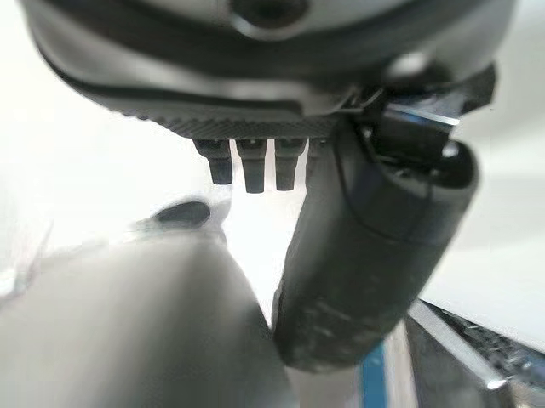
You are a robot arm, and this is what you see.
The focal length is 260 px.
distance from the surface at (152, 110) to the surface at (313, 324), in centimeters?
6.0 centimeters
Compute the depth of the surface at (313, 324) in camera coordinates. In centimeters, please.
6.3 centimeters
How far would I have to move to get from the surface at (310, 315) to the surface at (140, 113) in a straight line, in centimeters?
6.0 centimeters
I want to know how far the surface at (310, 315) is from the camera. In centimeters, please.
6.2 centimeters
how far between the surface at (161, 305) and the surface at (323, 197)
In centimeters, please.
8.7 centimeters
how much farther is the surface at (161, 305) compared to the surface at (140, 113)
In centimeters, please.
4.7 centimeters
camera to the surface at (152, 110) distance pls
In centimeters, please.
5.4 centimeters
